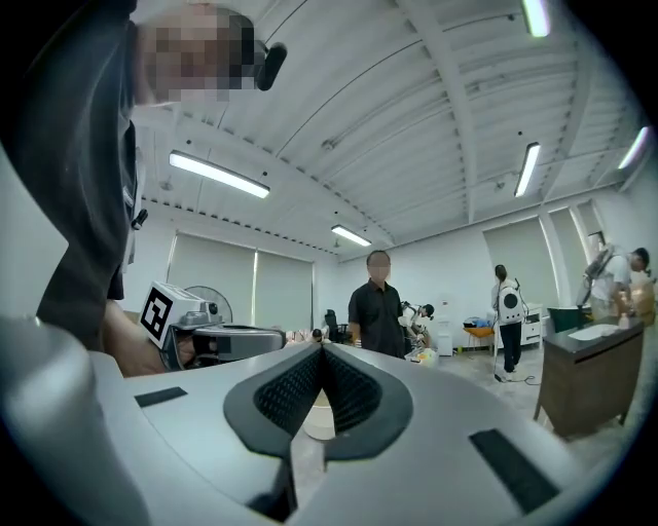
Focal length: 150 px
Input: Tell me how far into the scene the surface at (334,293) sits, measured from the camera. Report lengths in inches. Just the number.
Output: 178.0
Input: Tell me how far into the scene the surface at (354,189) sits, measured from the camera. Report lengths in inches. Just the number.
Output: 83.2
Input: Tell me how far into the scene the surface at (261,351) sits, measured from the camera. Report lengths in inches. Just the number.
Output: 5.8
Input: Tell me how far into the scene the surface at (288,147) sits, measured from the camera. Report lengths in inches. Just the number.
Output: 55.6
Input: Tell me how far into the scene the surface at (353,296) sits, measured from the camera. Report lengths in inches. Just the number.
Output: 47.9
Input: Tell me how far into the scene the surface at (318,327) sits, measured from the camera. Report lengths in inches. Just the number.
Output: 153.5
